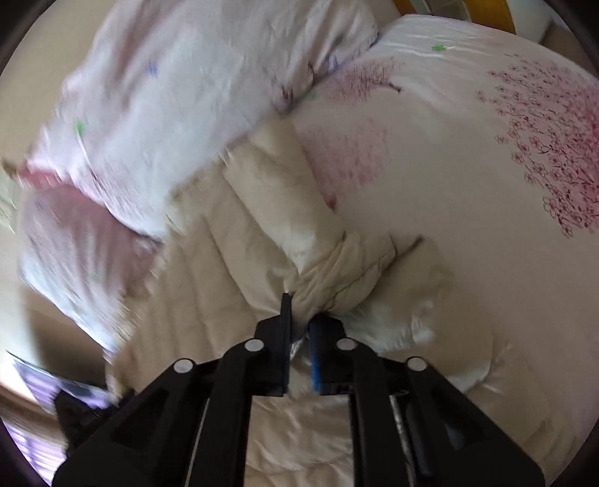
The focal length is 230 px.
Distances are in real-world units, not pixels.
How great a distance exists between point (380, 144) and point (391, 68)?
4.34 inches

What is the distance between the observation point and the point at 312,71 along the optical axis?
24.5cm

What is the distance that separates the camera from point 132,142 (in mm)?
215

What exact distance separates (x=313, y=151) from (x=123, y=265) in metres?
0.393

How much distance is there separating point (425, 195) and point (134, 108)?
0.304m

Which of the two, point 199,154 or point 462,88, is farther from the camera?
point 199,154

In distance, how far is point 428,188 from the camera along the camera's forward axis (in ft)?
0.337

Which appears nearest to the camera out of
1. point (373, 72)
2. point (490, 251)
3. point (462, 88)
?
point (490, 251)

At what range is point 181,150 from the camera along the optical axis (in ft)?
0.809

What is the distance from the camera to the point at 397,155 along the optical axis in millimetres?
122

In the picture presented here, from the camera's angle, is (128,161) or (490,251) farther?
(128,161)

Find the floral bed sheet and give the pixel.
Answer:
(487, 150)

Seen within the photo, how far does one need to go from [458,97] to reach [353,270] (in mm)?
143

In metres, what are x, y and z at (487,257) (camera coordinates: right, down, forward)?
(0.082, 0.004, 0.073)

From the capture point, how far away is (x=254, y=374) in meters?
0.066

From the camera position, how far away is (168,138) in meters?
0.229

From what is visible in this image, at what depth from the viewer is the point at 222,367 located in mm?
63

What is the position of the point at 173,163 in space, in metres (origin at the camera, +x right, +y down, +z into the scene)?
(-0.161, -0.109, 0.256)
